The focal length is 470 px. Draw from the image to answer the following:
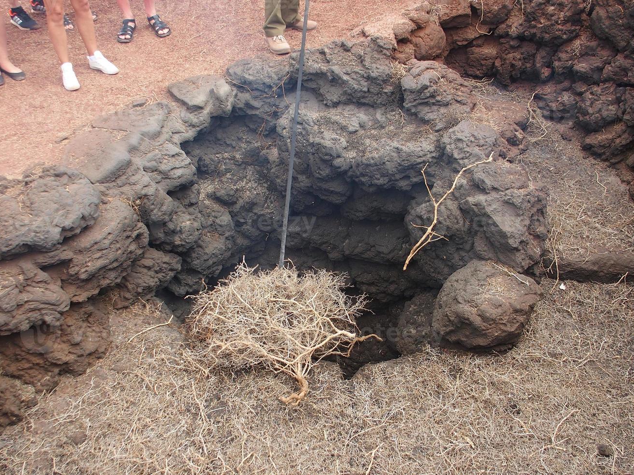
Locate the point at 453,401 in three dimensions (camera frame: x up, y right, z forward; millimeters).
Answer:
(-1148, 958, 3227)

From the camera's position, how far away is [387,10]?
5.19 metres

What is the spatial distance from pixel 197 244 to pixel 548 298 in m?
3.37

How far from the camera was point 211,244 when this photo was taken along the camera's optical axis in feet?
16.6

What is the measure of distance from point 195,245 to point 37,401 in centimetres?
195

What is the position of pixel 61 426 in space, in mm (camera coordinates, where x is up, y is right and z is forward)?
(-1274, -1714, 3187)

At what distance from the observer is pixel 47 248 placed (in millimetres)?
3349

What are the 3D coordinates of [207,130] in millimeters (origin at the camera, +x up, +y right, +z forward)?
(1151, -1166, 5024)

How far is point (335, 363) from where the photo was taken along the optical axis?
4044mm

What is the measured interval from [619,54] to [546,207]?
1833mm

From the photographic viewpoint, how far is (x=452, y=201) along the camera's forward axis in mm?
3977

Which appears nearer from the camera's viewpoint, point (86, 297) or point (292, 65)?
point (86, 297)

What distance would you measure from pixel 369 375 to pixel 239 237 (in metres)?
2.53

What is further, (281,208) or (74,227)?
(281,208)

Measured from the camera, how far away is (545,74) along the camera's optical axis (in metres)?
5.02

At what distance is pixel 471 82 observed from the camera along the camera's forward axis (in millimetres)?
5135

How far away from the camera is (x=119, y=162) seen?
406cm

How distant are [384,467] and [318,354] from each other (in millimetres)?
1104

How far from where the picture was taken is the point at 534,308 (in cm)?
369

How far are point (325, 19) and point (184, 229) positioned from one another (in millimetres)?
3064

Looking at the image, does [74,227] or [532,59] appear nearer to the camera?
[74,227]
